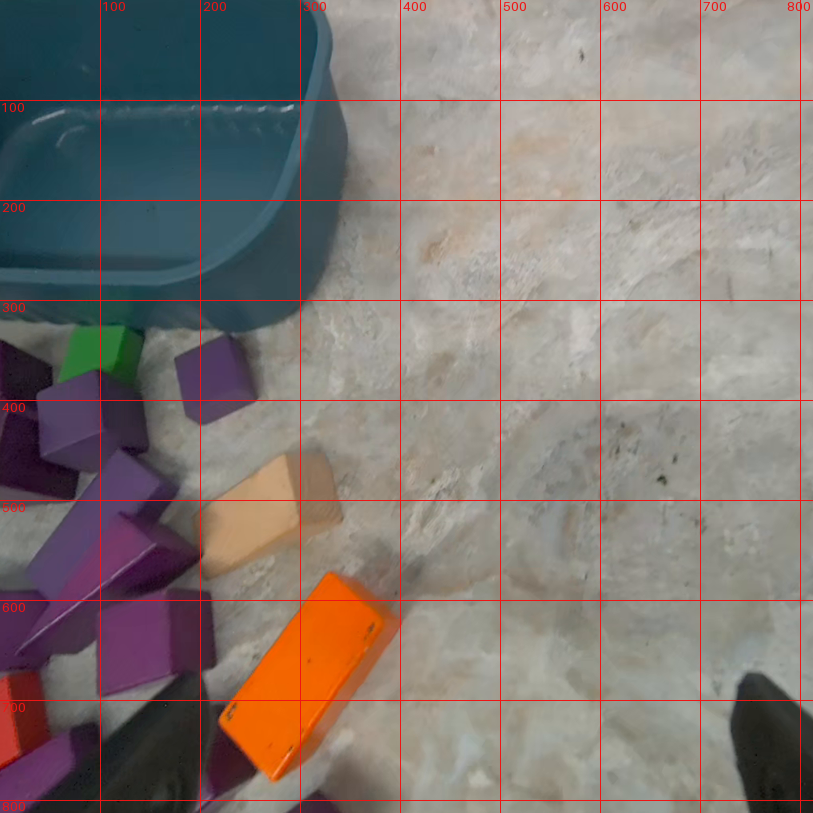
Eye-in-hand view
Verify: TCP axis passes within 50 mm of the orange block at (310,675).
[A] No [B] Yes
A
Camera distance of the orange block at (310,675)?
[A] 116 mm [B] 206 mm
B
